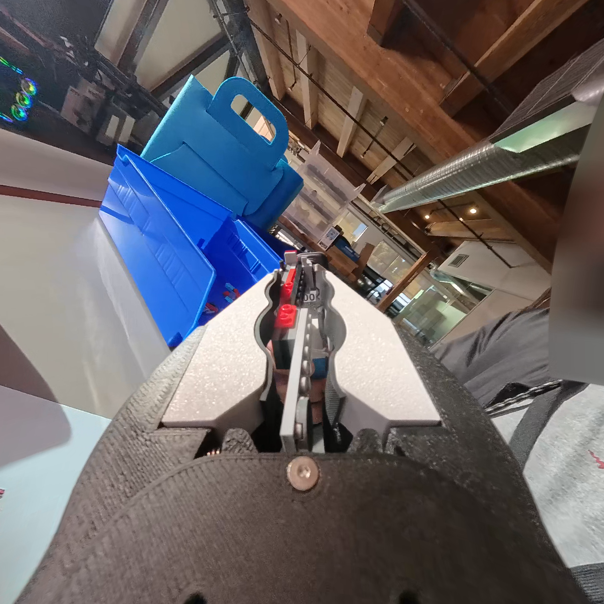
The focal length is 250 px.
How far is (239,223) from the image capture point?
0.501m

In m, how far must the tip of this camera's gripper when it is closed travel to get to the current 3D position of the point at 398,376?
0.091

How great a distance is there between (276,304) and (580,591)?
0.114 m

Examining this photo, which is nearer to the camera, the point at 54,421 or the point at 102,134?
the point at 54,421

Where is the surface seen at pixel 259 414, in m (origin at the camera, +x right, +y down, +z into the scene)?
(-0.012, 0.032, 0.072)

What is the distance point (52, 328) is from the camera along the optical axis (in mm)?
196

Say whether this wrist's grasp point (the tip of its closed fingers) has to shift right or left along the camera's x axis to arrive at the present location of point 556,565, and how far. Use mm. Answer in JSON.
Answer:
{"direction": "right", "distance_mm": 42}

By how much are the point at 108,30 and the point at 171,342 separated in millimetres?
5346

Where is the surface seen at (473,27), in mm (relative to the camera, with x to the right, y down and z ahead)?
(1675, -2679, 2474)

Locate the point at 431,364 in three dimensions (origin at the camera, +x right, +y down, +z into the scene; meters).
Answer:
(0.040, 0.019, 0.079)

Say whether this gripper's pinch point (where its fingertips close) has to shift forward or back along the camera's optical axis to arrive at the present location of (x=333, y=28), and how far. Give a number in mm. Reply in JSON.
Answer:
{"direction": "forward", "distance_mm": 2918}

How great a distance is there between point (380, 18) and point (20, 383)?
13.776 feet

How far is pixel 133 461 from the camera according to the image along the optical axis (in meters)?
0.056

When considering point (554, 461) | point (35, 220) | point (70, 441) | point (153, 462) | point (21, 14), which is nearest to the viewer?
point (153, 462)

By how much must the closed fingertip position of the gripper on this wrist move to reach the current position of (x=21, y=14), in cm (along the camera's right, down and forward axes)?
(-275.8, -281.2, 233.9)

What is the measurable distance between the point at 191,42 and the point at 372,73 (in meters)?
3.548

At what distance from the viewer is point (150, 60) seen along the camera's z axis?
4.029 metres

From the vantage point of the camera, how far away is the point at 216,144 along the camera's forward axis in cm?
56.7

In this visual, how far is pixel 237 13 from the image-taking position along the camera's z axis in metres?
4.486

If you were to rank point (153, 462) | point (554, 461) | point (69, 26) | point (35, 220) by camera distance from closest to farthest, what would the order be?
1. point (153, 462)
2. point (554, 461)
3. point (35, 220)
4. point (69, 26)

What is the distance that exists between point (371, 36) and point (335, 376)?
444.4 centimetres

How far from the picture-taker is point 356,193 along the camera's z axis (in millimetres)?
1762

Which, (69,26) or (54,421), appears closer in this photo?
(54,421)

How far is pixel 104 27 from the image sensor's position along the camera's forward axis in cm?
329.6

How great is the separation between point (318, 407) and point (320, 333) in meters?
0.043

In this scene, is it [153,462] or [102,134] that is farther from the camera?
[102,134]

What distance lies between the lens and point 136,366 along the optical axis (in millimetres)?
220
